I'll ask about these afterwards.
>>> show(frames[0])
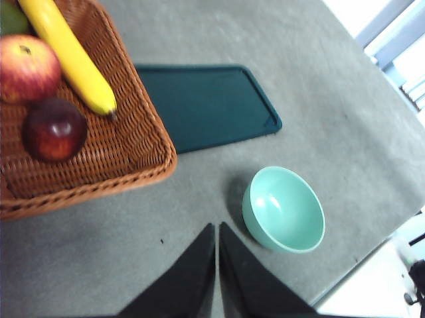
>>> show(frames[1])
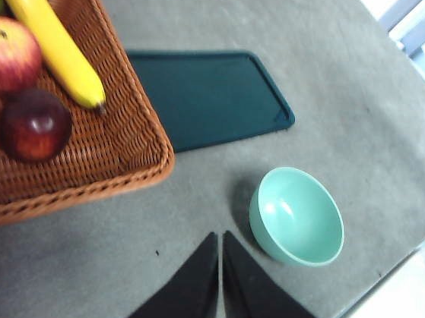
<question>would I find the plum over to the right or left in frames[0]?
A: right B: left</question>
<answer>B</answer>
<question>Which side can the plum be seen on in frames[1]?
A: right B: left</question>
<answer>B</answer>
